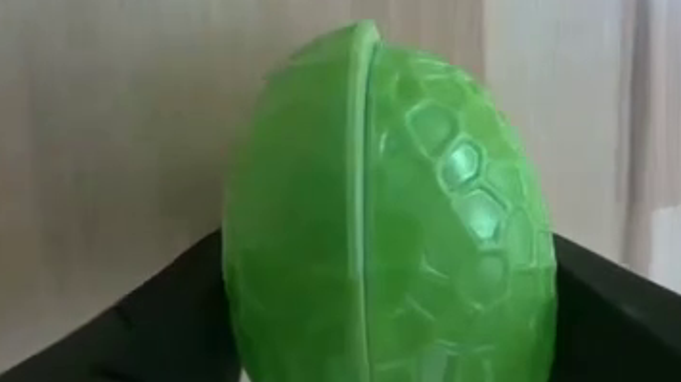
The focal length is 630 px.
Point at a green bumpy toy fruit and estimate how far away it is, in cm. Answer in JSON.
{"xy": [389, 312], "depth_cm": 7.3}
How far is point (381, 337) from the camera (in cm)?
7.4
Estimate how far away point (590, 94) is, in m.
0.135
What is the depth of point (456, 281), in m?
0.074
